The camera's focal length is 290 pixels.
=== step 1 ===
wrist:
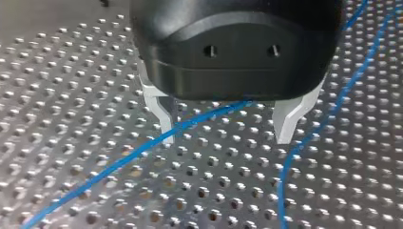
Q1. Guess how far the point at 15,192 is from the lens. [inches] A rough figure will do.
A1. ~8 inches

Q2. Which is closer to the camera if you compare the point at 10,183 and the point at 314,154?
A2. the point at 10,183

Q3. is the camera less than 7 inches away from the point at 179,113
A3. no

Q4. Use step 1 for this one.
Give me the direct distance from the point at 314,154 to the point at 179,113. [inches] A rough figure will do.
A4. ~5 inches

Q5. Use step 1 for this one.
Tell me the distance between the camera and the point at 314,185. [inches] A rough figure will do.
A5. ~10 inches

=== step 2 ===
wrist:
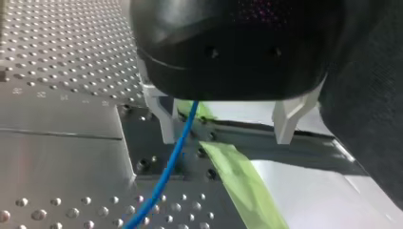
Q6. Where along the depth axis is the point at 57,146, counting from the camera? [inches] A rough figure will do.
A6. ~9 inches

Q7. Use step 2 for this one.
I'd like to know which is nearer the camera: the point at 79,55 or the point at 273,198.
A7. the point at 273,198

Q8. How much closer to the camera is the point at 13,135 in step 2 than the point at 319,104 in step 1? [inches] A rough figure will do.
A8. 3 inches

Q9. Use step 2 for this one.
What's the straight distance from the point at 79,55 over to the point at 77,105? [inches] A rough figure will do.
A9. ~4 inches

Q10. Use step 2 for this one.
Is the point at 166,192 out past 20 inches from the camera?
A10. no

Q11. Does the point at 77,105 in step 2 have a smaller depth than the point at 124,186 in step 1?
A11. no

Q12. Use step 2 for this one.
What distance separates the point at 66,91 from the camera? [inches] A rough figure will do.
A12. ~12 inches

